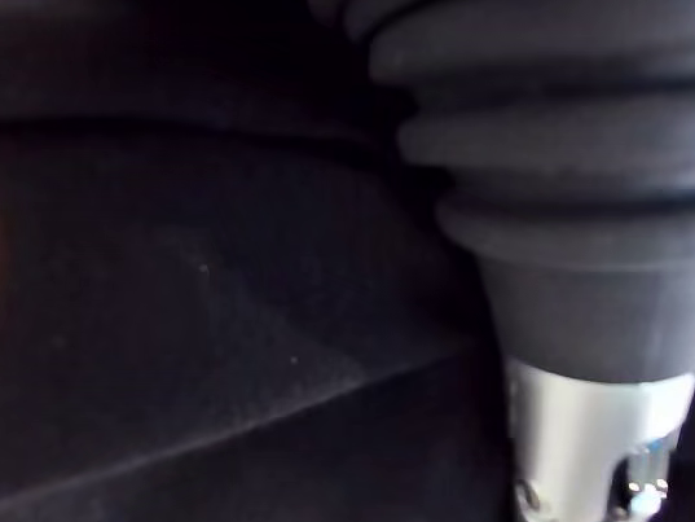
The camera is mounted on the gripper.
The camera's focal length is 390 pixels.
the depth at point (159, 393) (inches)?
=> 3.2 in.
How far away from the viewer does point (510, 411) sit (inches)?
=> The depth is 3.3 in.
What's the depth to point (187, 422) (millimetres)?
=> It's 78 mm away.
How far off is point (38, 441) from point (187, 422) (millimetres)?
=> Around 26 mm.
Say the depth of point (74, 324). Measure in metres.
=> Estimated at 0.093 m.
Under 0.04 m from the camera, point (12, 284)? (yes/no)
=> No
